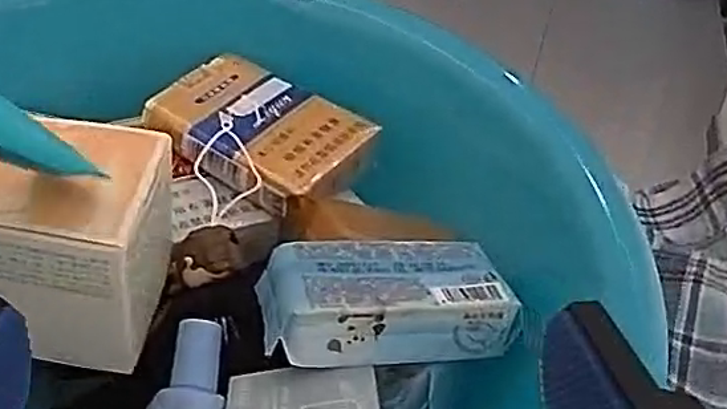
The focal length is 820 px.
Suppose someone exchanges the positions of the light blue tissue pack at pixel (390, 296) and the yellow pack at pixel (271, 137); where would the light blue tissue pack at pixel (390, 296) sit relative to the yellow pack at pixel (271, 137) in the photo, right or left?
(A) right
(B) left
=> B
In which direction, rightward or leftward from the camera, would a sideways sweep of the teal cone-shaped tube bring it into contact with the yellow pack at pixel (271, 137)?
(A) rightward
(B) leftward
=> A
If the camera rolled a half turn around its lens axis, which side of the image would the teal cone-shaped tube be on, left or right?
(A) right
(B) left
=> A
